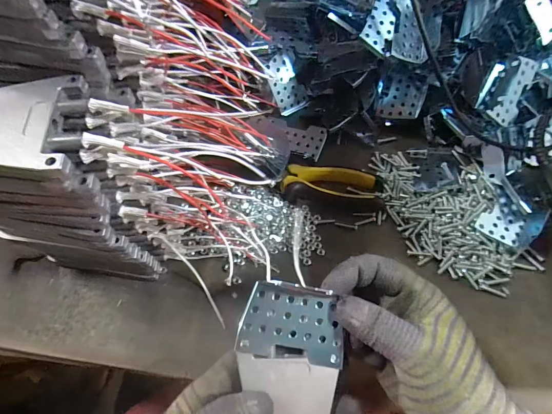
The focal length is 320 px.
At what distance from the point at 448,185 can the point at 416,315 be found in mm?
176

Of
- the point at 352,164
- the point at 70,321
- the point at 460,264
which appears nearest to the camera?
the point at 70,321

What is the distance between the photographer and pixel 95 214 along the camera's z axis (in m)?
0.201

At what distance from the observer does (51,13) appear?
0.159 metres

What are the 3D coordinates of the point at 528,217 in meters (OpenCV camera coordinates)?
(0.247, 0.010, 0.315)

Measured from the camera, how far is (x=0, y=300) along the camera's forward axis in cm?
28.2

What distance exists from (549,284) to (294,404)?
269 millimetres

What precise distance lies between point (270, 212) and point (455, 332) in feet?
0.606

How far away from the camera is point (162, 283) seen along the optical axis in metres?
0.295

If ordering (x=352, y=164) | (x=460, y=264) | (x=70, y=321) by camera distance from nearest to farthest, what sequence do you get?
(x=70, y=321), (x=460, y=264), (x=352, y=164)

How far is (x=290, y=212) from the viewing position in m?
0.329

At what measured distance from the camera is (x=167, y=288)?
11.55 inches

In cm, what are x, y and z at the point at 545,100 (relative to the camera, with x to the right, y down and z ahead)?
(30.0, -11.9, 36.0)

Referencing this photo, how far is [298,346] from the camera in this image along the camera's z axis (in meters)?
0.207

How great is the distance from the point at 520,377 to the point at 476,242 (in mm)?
115

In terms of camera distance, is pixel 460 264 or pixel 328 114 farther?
pixel 328 114

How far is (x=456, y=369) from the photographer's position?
0.184m

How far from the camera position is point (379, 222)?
0.329 m

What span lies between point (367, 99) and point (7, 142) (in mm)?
324

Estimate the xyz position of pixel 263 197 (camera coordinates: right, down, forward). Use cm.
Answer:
(-1.2, -1.0, 33.1)

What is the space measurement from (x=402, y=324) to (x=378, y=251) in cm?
12.3

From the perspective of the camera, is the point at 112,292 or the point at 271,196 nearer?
the point at 112,292
